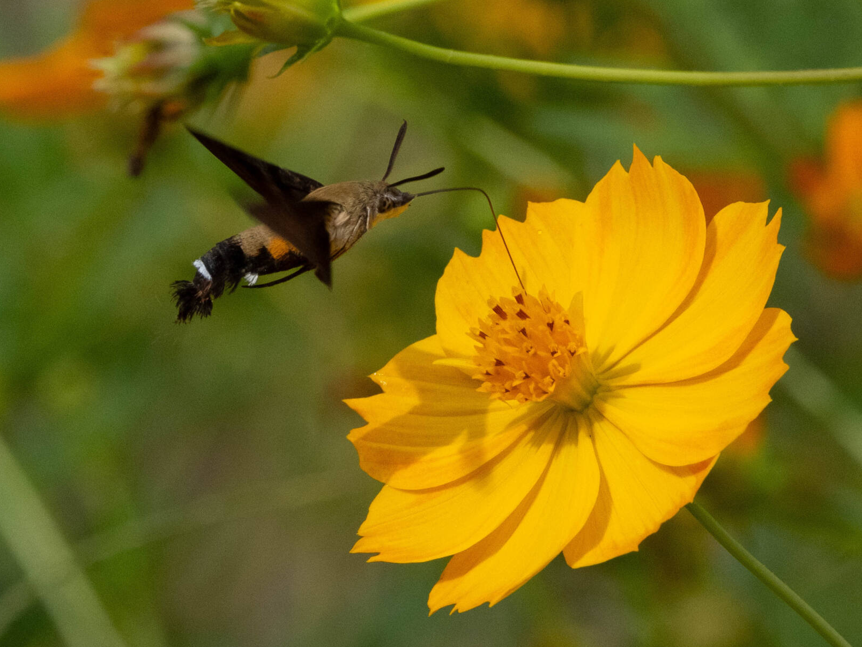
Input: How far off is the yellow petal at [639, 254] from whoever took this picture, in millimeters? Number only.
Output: 150
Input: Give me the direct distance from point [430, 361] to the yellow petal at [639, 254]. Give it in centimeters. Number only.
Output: 2.8
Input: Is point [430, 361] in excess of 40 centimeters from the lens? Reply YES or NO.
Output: NO
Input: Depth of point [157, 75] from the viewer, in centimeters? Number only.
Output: 16.3
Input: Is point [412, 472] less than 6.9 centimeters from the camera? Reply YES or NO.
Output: NO
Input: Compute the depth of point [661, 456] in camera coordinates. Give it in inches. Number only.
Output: 5.5
